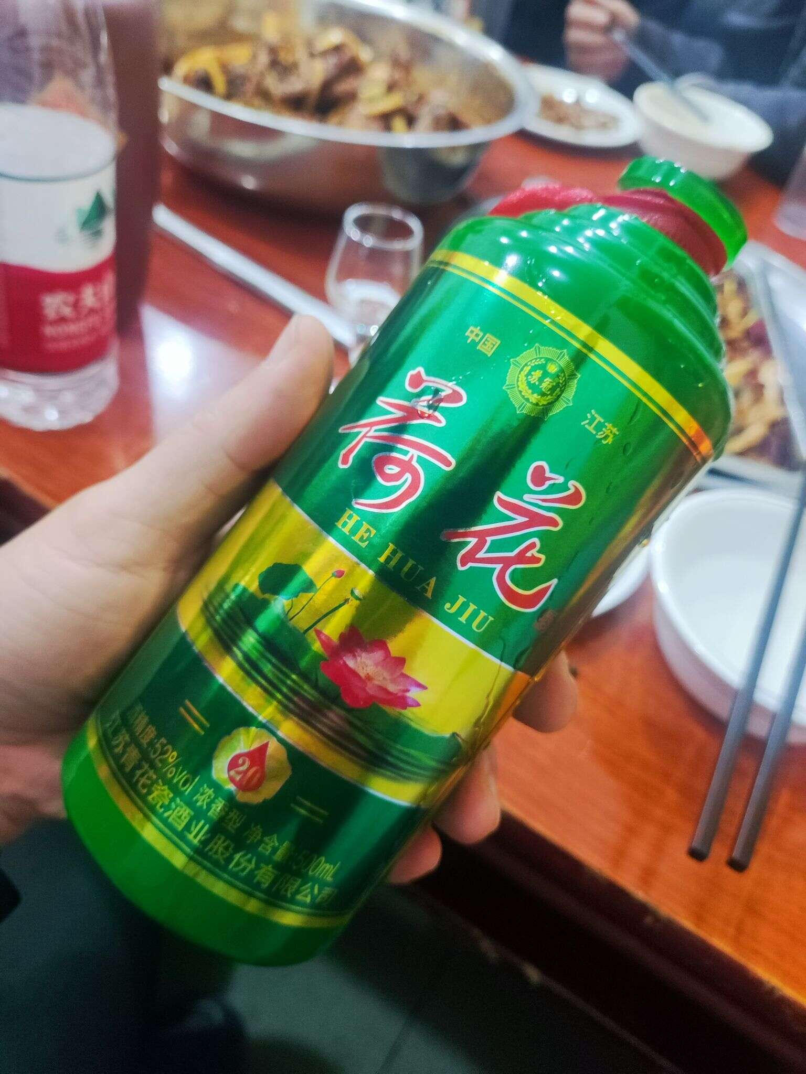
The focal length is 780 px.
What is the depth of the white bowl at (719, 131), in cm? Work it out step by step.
Endpoints: (634, 92), (768, 147)
True span ≈ 12.9 cm
Span in pixels = √((768 − 634)² + (147 − 92)²) = 145 px
Depth = focal length × true span / span in pixels = 780 × 12.9 / 145 = 69.4 cm
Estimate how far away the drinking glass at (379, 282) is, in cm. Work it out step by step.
Endpoints: (398, 206), (351, 364)
True span ≈ 8.3 cm
Span in pixels = √((398 − 351)² + (364 − 206)²) = 165 px
Depth = focal length × true span / span in pixels = 780 × 8.3 / 165 = 39.2 cm
